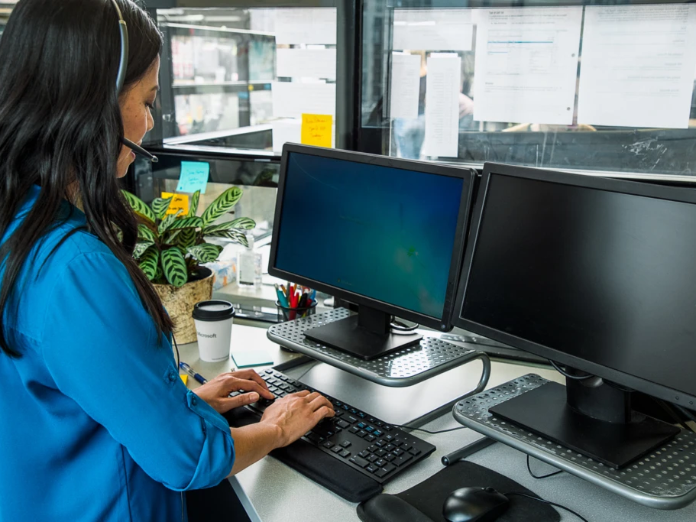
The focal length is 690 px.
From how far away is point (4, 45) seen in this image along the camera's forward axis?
884 mm

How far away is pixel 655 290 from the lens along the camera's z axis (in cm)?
100

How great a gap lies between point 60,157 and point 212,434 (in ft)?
1.38

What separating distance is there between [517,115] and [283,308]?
0.71m

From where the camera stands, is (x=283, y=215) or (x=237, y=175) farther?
(x=237, y=175)

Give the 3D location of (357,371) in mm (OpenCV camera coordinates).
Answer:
(19, 209, 1314)

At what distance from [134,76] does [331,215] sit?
580mm

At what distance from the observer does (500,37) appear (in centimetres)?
156

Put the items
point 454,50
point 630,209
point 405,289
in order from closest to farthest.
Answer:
point 630,209 → point 405,289 → point 454,50

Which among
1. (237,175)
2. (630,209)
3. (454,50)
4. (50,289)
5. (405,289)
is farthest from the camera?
(237,175)

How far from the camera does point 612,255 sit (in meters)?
1.05

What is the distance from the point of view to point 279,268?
156 centimetres

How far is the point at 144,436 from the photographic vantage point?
885 mm

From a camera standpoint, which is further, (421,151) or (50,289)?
(421,151)

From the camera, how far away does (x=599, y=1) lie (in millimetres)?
1462

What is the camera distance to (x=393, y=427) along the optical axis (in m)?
1.23

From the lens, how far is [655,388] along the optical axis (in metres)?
1.00

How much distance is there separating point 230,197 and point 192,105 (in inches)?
18.4

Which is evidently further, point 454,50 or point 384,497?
point 454,50

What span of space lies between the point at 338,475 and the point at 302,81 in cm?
106

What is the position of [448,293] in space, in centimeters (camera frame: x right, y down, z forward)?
(18, 6, 127)

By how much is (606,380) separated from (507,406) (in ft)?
0.60

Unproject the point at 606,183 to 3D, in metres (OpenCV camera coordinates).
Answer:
(0.39, -0.12, 1.04)
